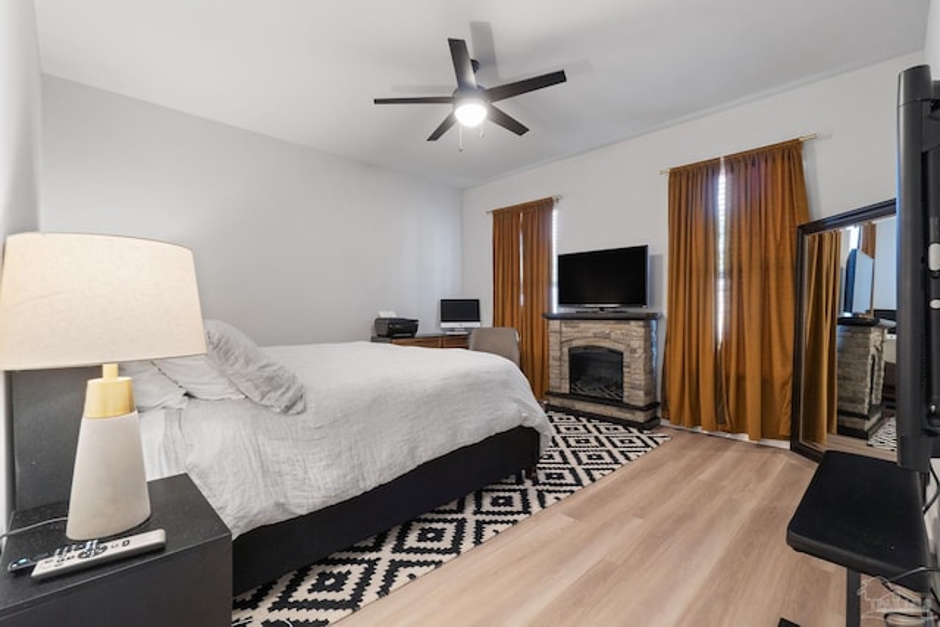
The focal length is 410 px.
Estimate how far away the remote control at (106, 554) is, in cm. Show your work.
Opposite edges: (33, 569), (165, 534)
Actual size parallel to the image plane ≈ 27.9 cm
Size in the image = sqrt((165 - 33)^2 + (569 - 534)^2) = 137 px
Depth = focal length * actual size / size in the image = 410 * 27.9 / 137 = 83.5 cm
